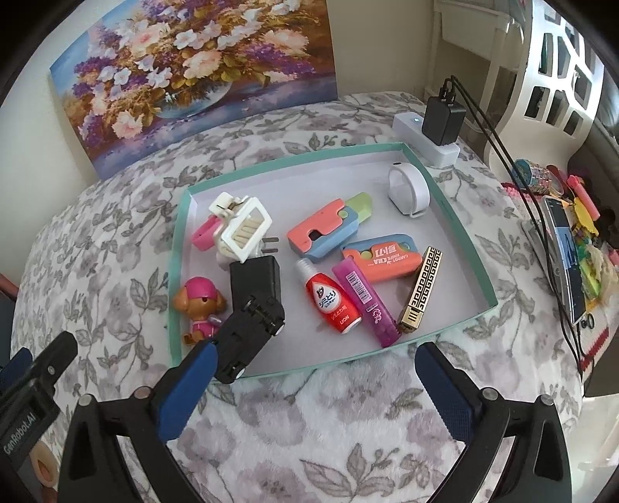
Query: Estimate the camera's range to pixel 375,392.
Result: ~176 mm
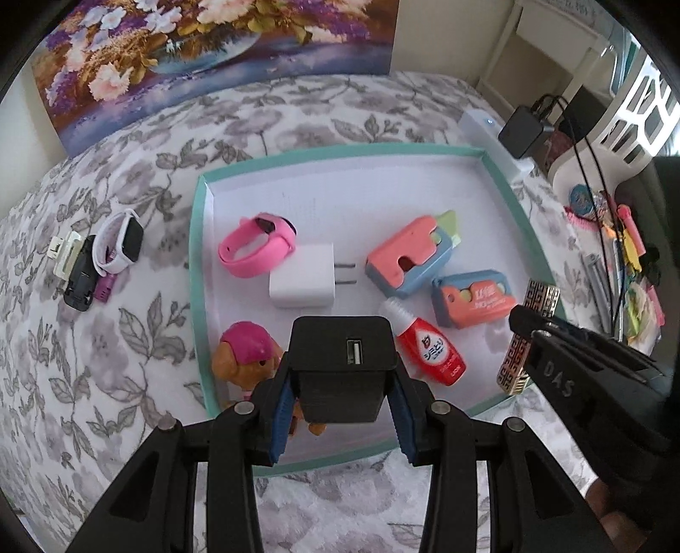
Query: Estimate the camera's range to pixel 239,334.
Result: ~143 mm
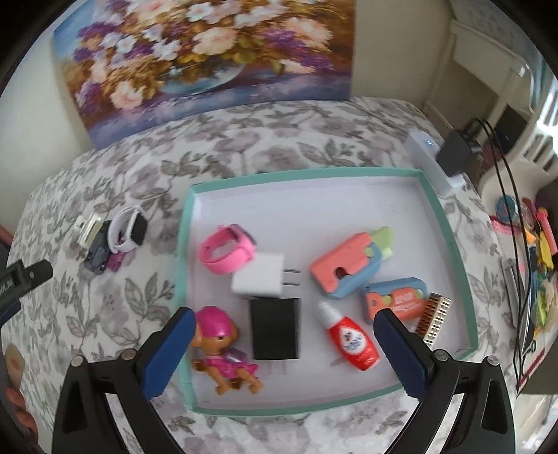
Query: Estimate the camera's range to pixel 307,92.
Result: ~328 mm
